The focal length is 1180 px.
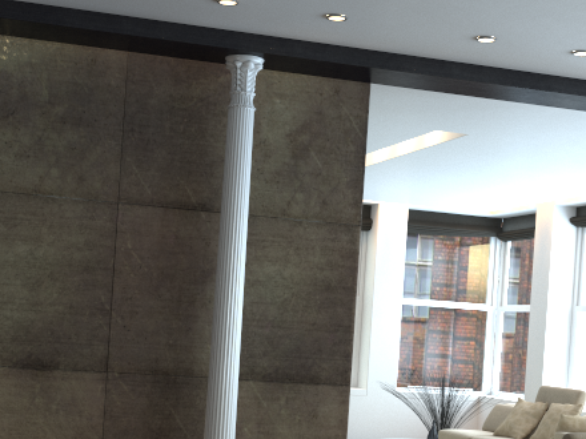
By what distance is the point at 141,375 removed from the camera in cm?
695

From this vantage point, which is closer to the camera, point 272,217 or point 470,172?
point 272,217

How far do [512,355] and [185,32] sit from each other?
9417 mm

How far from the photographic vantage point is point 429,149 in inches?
414

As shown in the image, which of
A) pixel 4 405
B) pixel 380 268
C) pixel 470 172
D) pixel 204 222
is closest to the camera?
pixel 4 405

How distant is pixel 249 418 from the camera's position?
713 cm

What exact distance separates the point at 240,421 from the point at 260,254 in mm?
1024

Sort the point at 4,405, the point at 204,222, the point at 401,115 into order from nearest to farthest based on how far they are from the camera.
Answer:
the point at 4,405, the point at 204,222, the point at 401,115

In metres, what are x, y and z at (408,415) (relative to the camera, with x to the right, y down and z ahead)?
(1.45, 2.47, 14.76)

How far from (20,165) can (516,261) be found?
9.63 metres

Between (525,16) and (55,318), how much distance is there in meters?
3.09

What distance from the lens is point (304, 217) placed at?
289 inches

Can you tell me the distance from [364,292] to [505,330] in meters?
1.94

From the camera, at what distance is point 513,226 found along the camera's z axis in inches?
603

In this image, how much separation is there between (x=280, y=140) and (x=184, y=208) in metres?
0.74

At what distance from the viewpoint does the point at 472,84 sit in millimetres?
7363

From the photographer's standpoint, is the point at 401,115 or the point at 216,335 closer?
the point at 216,335

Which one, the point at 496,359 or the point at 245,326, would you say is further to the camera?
the point at 496,359

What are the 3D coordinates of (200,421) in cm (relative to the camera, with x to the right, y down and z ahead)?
(-56, 122, 704)

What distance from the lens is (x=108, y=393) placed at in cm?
688

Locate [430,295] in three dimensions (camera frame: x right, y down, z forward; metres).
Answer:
(1.78, 1.00, 15.36)

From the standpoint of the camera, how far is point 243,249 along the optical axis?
691 centimetres

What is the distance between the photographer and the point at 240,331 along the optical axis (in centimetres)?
688
